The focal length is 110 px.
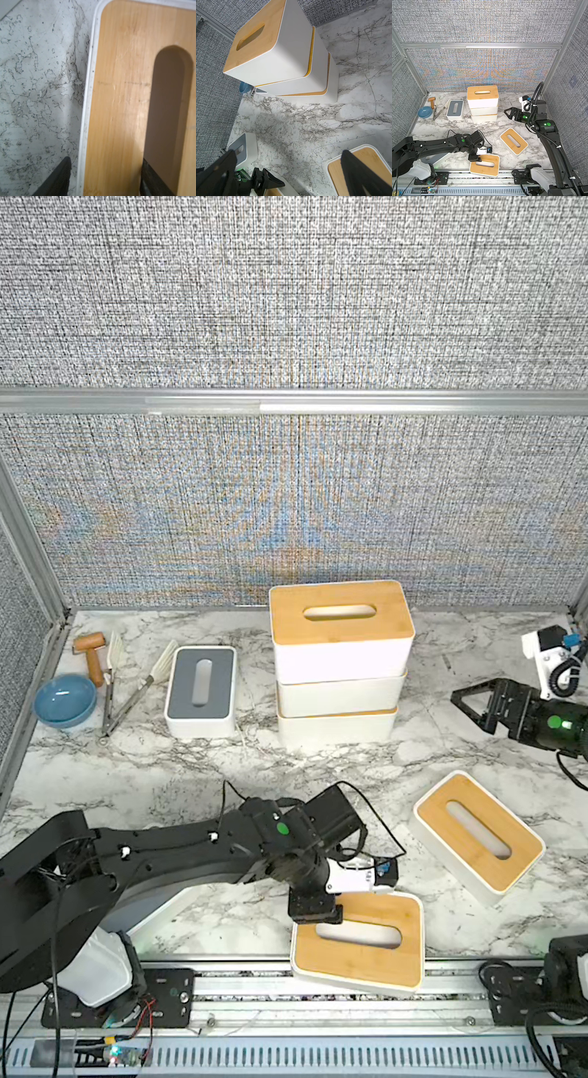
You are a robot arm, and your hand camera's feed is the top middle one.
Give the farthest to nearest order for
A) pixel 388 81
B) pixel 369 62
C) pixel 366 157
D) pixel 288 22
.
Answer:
pixel 369 62
pixel 388 81
pixel 366 157
pixel 288 22

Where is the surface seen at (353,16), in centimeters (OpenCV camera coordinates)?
(22.6, -29.1, 42.2)

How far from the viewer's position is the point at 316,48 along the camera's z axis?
0.255 meters

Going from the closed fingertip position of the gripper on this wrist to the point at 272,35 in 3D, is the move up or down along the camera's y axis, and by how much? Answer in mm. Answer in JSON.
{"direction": "up", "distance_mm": 141}

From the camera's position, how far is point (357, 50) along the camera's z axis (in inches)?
14.87

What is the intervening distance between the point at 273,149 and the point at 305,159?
0.160 m

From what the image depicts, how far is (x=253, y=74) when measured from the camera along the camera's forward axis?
25.3 cm

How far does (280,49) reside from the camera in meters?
0.168

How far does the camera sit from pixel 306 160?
37.9 cm

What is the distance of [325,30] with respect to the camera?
49.0cm

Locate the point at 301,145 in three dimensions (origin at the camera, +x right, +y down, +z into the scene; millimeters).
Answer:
(25, 161, 407)

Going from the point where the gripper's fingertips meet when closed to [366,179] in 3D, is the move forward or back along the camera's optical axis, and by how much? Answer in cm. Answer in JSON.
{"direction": "back", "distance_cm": 2.7}

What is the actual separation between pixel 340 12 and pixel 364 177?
55.9 cm

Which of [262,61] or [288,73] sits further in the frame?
[288,73]

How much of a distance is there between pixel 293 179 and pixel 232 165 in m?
0.369

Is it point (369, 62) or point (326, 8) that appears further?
point (326, 8)

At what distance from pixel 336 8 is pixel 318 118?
42.4 cm

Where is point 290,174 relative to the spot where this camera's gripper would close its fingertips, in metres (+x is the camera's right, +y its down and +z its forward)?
(-0.011, 0.207, 0.305)

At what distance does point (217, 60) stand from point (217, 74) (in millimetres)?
87

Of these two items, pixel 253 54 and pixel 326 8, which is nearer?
pixel 253 54

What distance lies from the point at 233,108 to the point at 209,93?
0.185 m

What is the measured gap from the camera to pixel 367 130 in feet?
0.994

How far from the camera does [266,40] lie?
0.581 ft

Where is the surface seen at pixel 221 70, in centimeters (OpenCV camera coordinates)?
(-51.2, -17.9, 74.8)

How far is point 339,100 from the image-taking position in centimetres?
36.8

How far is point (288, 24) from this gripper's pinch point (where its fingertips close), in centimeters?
18.4

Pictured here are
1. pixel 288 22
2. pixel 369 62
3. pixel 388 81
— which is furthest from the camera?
pixel 369 62
